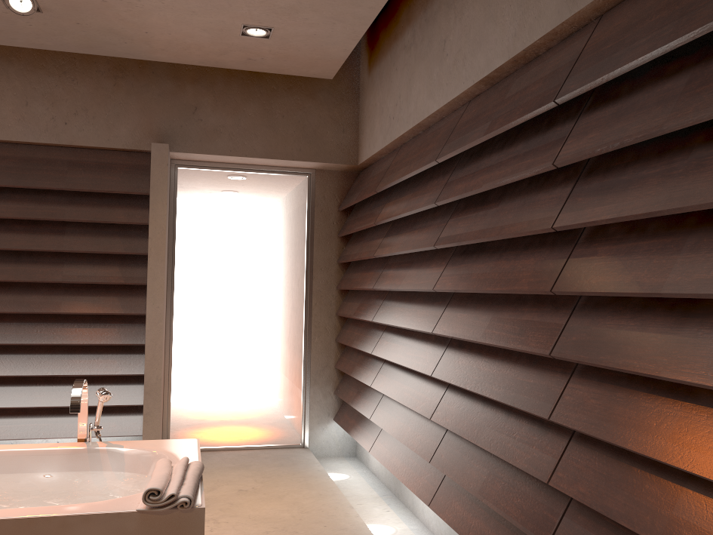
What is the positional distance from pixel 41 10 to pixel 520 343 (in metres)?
2.87

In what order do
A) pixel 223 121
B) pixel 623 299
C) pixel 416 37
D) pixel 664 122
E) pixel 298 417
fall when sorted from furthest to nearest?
1. pixel 298 417
2. pixel 223 121
3. pixel 416 37
4. pixel 623 299
5. pixel 664 122

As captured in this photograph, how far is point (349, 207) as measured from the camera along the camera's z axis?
489cm

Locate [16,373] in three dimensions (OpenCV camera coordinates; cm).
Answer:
(-204, 64, 401)

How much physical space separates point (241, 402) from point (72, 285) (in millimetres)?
1371

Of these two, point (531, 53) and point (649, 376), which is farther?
point (531, 53)

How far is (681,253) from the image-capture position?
5.05 feet

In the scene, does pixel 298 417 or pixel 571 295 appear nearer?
pixel 571 295

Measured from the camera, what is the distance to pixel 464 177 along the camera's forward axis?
2760 mm

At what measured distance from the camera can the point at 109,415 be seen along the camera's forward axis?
4191mm

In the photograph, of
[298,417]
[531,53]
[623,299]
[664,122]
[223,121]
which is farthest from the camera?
[298,417]

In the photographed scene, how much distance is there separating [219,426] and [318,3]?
2.88m

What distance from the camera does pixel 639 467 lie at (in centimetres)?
168

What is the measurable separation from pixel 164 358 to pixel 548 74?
320cm

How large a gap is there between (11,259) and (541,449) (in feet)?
11.1

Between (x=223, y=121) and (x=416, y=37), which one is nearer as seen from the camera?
(x=416, y=37)

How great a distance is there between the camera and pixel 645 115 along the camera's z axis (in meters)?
1.65

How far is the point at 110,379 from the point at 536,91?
10.5ft

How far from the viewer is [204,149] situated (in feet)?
14.4

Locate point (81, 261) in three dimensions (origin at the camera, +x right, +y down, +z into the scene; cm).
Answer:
(-171, -4, 418)

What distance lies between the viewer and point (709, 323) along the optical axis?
4.83ft

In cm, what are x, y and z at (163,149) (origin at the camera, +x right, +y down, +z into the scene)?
(-118, -72, 409)

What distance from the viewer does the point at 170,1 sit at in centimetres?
322
